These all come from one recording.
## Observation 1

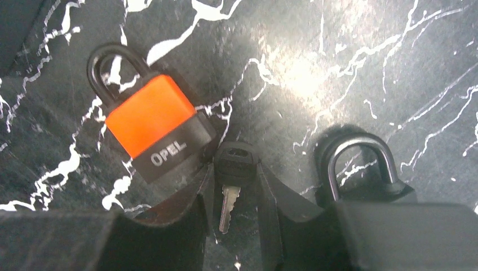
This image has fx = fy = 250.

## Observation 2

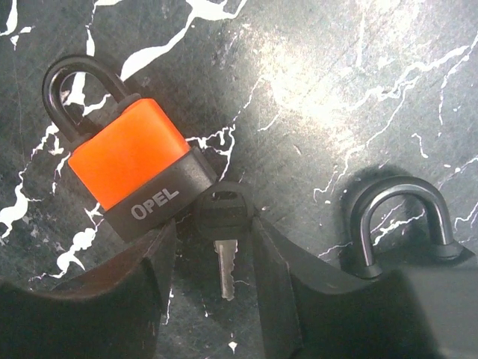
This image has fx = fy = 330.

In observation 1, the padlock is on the left.
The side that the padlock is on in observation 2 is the left.
